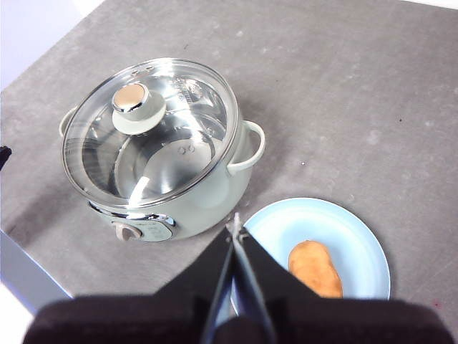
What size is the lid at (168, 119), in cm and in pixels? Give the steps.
Actual size ≈ 23.3 cm
Edges: (73, 184), (226, 81)
Size in the image = √((226 − 73)² + (184 − 81)²) = 184 px
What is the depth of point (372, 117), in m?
0.53
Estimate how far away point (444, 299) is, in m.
0.39
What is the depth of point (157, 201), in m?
0.36
